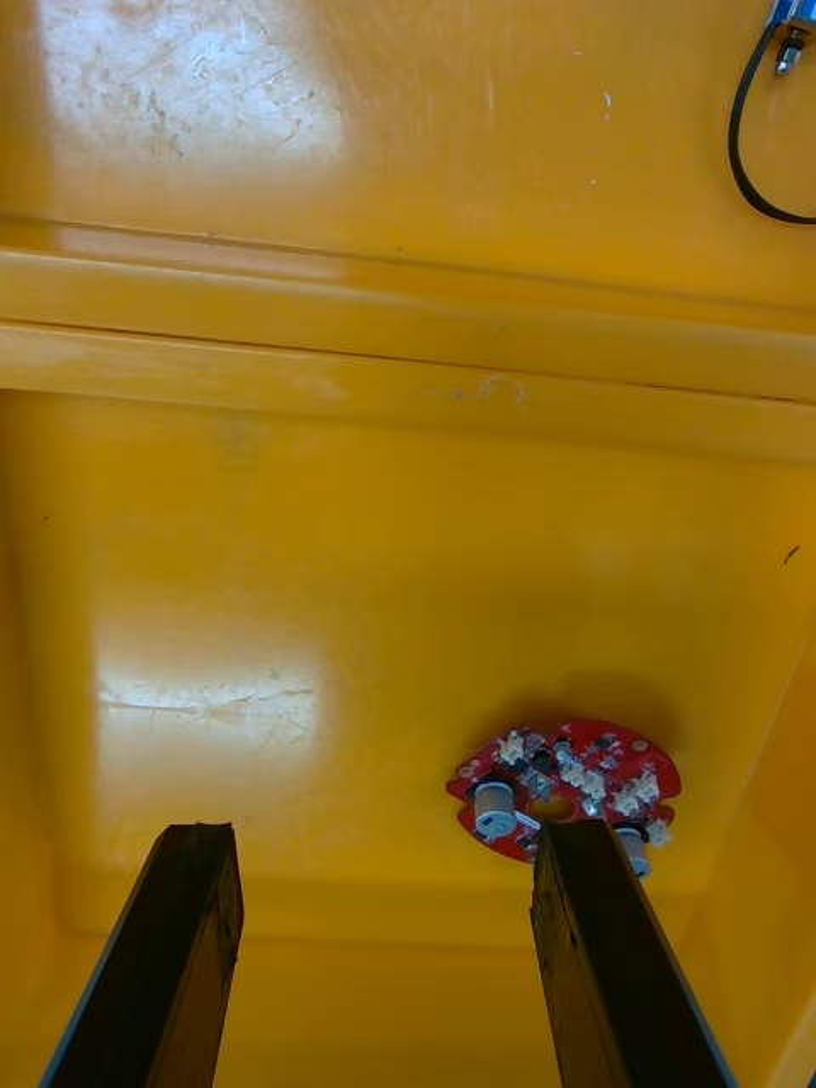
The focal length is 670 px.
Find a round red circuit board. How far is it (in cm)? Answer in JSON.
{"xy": [619, 776], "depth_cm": 26.4}
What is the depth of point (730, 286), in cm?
20.8
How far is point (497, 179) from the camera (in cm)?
19.6
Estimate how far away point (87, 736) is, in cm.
26.9
